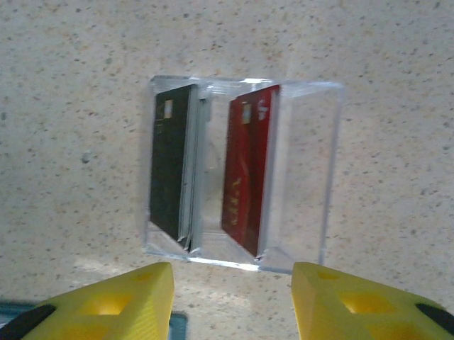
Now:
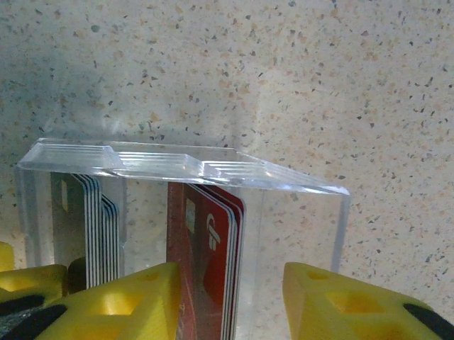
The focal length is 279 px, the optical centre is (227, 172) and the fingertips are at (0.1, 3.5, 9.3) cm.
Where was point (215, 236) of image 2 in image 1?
[263, 110]
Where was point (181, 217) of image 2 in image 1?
[239, 121]
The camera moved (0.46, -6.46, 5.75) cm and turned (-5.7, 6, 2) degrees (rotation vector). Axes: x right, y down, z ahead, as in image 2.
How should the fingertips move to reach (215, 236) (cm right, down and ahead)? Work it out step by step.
In image 1: (263, 110)
Lens distortion: small
Corrected for the turn = (263, 110) rotated by (5.7, -6, -2) degrees = (231, 80)
Parallax in y = 80 - 236 = -156 px
Pixels from centre = 80 - 172 = -92 px
Depth = (focal length * move down - pixels from centre * move ahead) / parallax = (279 * (-6.46) - (-92) * 5.75) / (-156) = (-1802.34 - (-529)) / (-156) = -1273.34 / (-156) = 8.2 cm
Right of the camera = (x - centre x) * depth / focal length = (215 - 227) * 8.2 / 279 = -0.4 cm
Down from the camera = (y - centre y) * depth / focal length = (236 - 172) * 8.2 / 279 = 1.9 cm
From the fingertips = (right, down, depth) - fingertips = (-0.4, 1.9, 8.2) - (0.1, 3.5, 9.3) = (-0.5, -1.6, -1.1) cm
Between the fingers? no
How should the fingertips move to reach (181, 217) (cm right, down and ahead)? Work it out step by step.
In image 1: (239, 121)
Lens distortion: small
Corrected for the turn = (239, 121) rotated by (5.7, -6, -2) degrees = (207, 92)
Parallax in y = 92 - 217 = -125 px
Pixels from centre = 92 - 172 = -80 px
Depth = (focal length * move down - pixels from centre * move ahead) / parallax = (279 * (-6.46) - (-80) * 5.75) / (-125) = (-1802.34 - (-460)) / (-125) = -1342.34 / (-125) = 10.7 cm
Right of the camera = (x - centre x) * depth / focal length = (181 - 227) * 10.7 / 279 = -1.8 cm
Down from the camera = (y - centre y) * depth / focal length = (217 - 172) * 10.7 / 279 = 1.7 cm
From the fingertips = (right, down, depth) - fingertips = (-1.8, 1.7, 10.7) - (0.1, 3.5, 9.3) = (-1.9, -1.8, 1.4) cm
Between the fingers? no
